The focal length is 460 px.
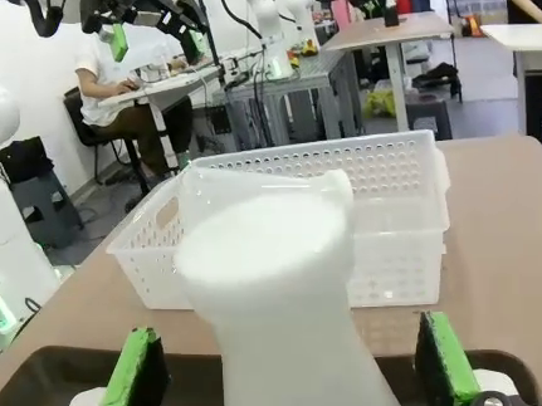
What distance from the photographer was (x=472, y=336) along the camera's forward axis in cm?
29.3

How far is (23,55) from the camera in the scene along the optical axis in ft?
8.983

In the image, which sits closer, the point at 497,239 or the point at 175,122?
the point at 497,239

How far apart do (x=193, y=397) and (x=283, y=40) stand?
2105 mm

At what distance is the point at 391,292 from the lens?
0.335 m

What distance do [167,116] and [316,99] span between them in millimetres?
923

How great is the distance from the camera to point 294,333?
114 millimetres

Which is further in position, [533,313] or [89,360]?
[89,360]

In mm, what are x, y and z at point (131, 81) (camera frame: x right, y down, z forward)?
(-783, -687, 2421)

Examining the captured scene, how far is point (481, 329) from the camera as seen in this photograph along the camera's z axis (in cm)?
29.5

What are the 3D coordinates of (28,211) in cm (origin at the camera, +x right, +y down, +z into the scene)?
(-154.8, 4.2, 262.7)

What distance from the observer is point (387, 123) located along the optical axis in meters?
3.487

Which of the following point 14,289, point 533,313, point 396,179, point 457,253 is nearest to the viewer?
point 533,313

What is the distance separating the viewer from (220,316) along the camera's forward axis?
115mm

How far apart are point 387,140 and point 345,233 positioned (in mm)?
378

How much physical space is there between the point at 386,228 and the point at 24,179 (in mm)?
2704

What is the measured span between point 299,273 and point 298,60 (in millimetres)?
2573

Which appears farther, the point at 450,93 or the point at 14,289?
the point at 450,93

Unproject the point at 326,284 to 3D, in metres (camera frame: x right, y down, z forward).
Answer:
(0.014, 0.021, 0.114)

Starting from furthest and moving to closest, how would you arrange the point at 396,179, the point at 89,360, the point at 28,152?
the point at 28,152 → the point at 396,179 → the point at 89,360

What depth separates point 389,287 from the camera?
332 mm

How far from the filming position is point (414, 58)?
4659mm

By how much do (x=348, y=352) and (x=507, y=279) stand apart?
0.881ft
